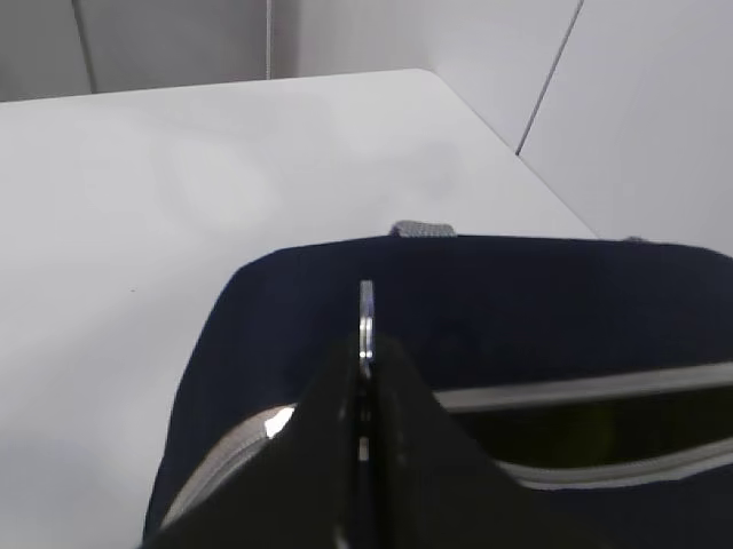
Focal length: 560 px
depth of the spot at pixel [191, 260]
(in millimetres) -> 474 millimetres
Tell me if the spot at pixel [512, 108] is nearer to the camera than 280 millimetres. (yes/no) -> no
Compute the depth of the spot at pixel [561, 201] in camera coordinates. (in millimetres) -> 608 millimetres
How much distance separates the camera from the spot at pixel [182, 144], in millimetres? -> 587 millimetres
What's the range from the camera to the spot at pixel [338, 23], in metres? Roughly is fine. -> 0.94 metres
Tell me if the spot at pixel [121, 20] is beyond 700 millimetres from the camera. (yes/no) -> yes
